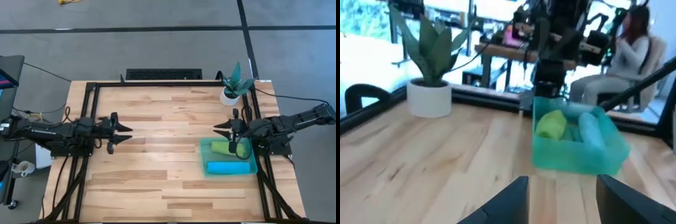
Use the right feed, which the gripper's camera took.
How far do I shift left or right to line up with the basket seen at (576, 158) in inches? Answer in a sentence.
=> Laterally, the basket seen at (576, 158) lies away from the gripper tips by 2.3 inches to the right.
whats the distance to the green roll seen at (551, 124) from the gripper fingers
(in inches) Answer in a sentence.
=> Right now, the green roll seen at (551, 124) is 16.9 inches from the gripper tips.
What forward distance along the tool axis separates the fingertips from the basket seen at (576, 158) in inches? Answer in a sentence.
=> Along the gripper's pointing direction, the basket seen at (576, 158) lies ahead of the fingertips by 13.0 inches.
